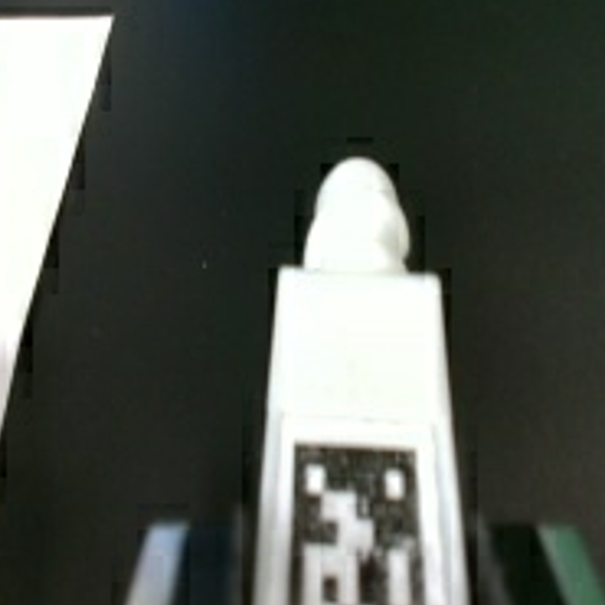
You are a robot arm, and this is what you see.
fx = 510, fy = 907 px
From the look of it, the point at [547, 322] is 13 cm from the camera.
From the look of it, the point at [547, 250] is 14 cm from the camera.
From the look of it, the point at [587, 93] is 17 cm from the camera.
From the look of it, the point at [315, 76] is 17 cm from the camera.
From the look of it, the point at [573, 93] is 17 cm from the camera.
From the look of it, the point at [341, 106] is 17 cm from the camera.
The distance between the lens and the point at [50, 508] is 12 cm.
